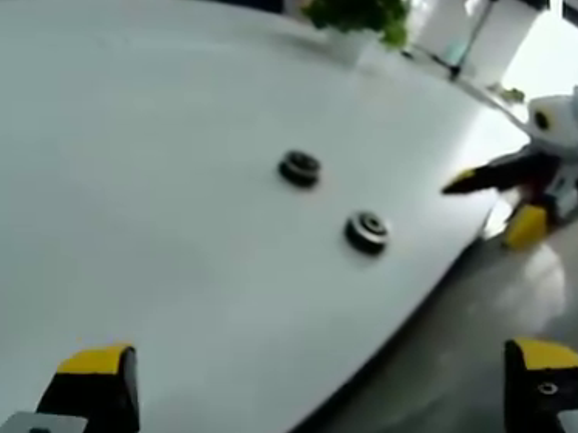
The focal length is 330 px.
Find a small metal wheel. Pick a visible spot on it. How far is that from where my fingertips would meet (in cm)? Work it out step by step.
Where the fingertips would meet: pixel (323, 349), depth ≈ 11.6 cm
Small metal wheel: pixel (368, 232), depth ≈ 28.8 cm
Forward = object depth - fingertip depth = 28.8 - 11.6 = 17.2 cm
Right of the fingertips ≈ 4.4 cm
Down from the fingertips ≈ -2.6 cm
Distance = √(forward² + right² + down²) = √(17.2² + 4.4² + (-2.6)²) = 17.9 cm
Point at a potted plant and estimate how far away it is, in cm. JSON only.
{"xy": [354, 6], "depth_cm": 80.0}
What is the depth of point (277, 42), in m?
0.832
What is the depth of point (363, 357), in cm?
20.3
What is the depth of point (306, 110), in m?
0.499
